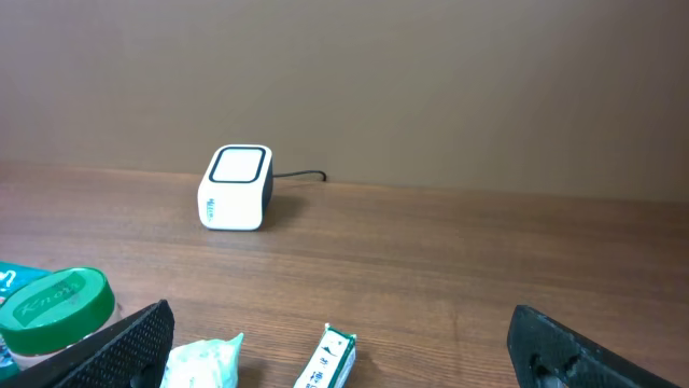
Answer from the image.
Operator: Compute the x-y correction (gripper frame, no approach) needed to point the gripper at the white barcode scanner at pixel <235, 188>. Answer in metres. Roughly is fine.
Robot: 0.15 m to the left, 0.12 m down.
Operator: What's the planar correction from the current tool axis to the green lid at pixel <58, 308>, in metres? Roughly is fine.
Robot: 0.20 m to the left, 0.10 m down.
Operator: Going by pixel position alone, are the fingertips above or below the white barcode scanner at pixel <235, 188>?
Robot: Below.
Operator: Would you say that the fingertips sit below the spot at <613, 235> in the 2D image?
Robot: Yes.
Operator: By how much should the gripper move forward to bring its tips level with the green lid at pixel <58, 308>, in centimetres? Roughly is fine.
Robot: About 11 cm.
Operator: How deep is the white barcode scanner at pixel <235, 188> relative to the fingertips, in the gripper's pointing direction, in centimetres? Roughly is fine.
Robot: About 37 cm.
